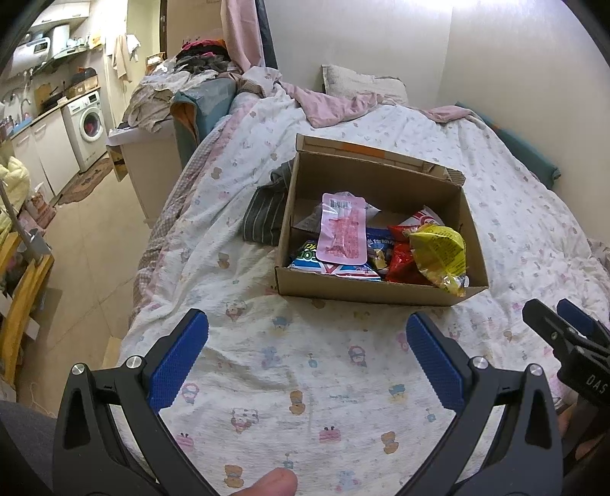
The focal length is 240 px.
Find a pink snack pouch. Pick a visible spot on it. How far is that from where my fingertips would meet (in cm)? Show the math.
Where the fingertips would meet: at (305, 306), depth: about 13.1 cm
Pink snack pouch: at (342, 243), depth: about 27.9 cm
Forward = object depth - fingertip depth = 27.9 - 13.1 = 14.8 cm
Right of the fingertips: about 4.3 cm
Down from the fingertips: about -3.7 cm
Straight-line distance = sqrt(forward^2 + right^2 + down^2) = sqrt(14.8^2 + 4.3^2 + (-3.7)^2) = 15.8 cm
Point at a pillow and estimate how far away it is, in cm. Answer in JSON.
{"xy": [342, 81], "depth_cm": 126.0}
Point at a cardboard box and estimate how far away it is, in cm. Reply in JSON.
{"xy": [397, 183], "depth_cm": 34.9}
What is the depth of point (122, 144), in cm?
61.4
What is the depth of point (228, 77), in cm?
69.2
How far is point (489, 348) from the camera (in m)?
0.25
